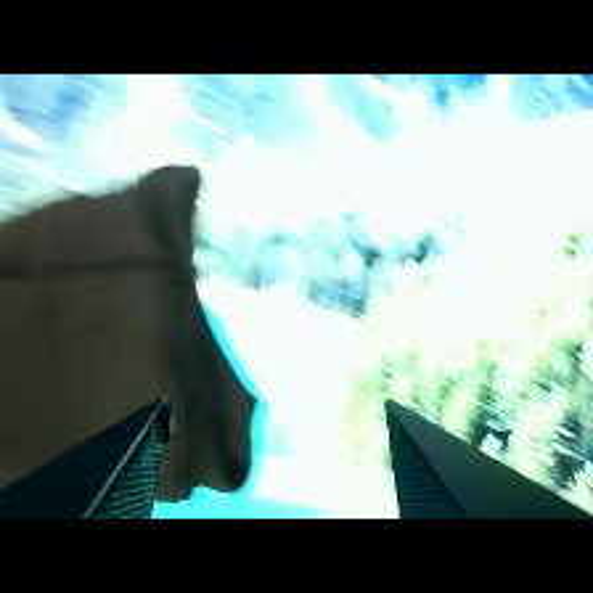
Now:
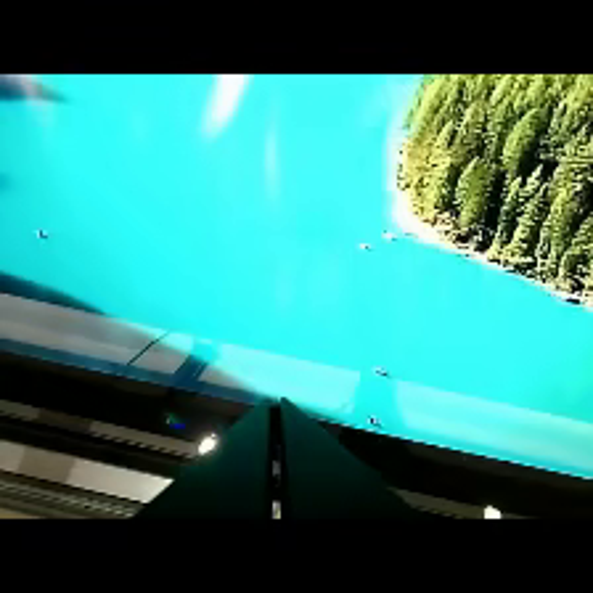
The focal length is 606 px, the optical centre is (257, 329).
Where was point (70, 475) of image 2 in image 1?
out of view
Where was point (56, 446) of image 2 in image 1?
out of view
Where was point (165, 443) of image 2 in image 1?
out of view
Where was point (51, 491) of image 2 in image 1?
out of view
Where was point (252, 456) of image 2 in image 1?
on the gripper
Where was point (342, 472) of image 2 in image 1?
on the gripper
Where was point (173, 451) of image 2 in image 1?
out of view
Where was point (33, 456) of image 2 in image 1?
out of view
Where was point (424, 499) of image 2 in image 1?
out of view
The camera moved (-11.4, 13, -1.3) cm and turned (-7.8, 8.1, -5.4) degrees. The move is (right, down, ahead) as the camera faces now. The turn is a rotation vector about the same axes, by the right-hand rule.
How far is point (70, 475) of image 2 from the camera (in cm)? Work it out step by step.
Same point in image 1: out of view, so can't triangulate
Depth ≈ 48.2 cm
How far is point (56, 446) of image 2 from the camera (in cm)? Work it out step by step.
Same point in image 1: out of view, so can't triangulate
Depth ≈ 47.8 cm
